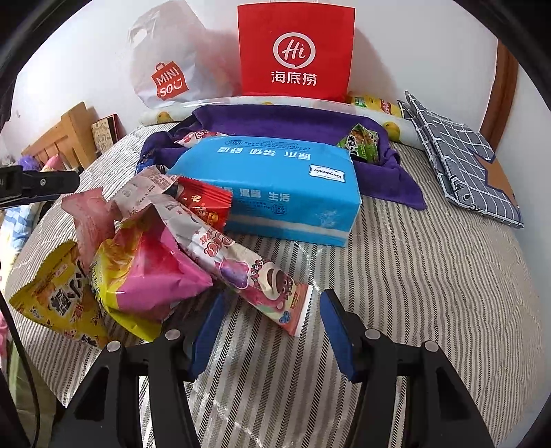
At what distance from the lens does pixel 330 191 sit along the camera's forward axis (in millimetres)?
138

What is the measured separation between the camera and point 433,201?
0.229 meters

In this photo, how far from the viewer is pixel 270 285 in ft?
0.396

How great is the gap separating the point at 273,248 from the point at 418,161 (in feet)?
1.116

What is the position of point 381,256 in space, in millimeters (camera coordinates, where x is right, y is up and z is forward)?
(98, -15, 173)

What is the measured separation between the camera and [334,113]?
331mm

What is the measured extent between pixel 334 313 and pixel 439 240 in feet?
0.617

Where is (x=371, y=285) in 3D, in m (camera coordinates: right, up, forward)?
(0.079, -0.037, 0.153)

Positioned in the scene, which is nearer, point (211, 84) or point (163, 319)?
point (163, 319)

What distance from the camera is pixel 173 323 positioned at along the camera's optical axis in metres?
0.132

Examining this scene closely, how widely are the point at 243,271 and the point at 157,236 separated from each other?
6.0 centimetres

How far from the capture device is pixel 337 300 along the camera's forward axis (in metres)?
0.099

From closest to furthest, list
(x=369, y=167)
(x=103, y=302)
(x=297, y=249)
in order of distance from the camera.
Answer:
(x=103, y=302) → (x=297, y=249) → (x=369, y=167)

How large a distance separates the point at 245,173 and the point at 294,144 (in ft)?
0.198

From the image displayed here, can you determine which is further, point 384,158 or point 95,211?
point 384,158

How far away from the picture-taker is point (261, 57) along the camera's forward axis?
12.34 inches

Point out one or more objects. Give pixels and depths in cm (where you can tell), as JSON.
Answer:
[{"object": "red packet", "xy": [203, 203], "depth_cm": 13.3}, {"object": "pink-and-yellow bag", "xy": [148, 272], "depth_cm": 9.8}, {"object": "blue tissue pack", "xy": [275, 190], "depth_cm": 14.1}, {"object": "yellow packet", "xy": [58, 296]}, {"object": "long pink bear-print wrapper", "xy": [248, 275], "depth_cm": 11.6}]

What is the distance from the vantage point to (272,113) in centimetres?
35.0
